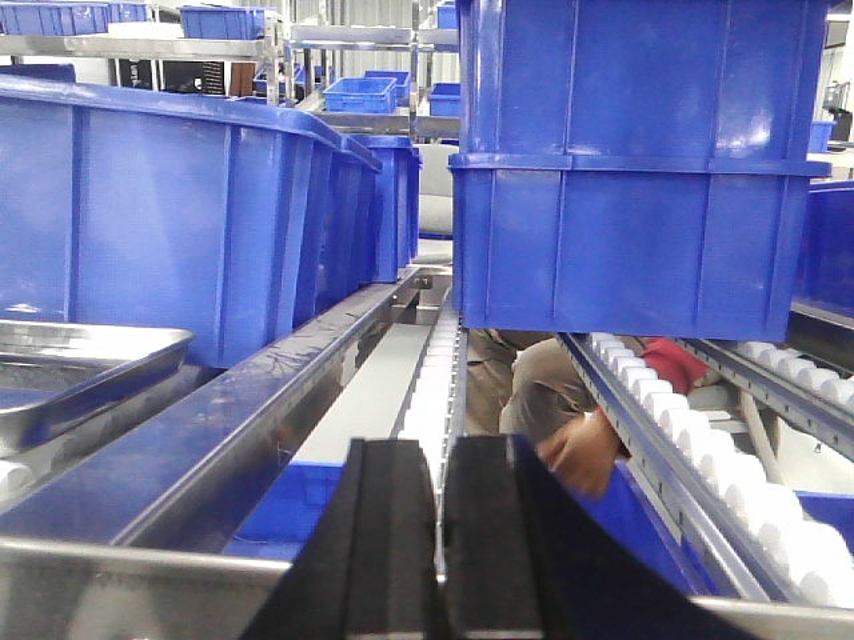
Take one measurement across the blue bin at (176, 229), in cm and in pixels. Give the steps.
Real size ≈ 14.1 cm
Opposite edges: (166, 326), (191, 100)
Size in the image = √((191 − 166)² + (326 − 100)²) = 227 px
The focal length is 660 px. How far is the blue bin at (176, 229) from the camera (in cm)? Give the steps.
Depth = focal length × real size ÷ size in the image = 660 × 14.1 ÷ 227 = 41.0 cm
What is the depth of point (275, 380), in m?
0.359
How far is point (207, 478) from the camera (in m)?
0.240
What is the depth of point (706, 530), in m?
0.298
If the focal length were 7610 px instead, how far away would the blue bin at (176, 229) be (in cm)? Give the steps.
Depth = focal length × real size ÷ size in the image = 7610 × 14.1 ÷ 227 = 472.7 cm
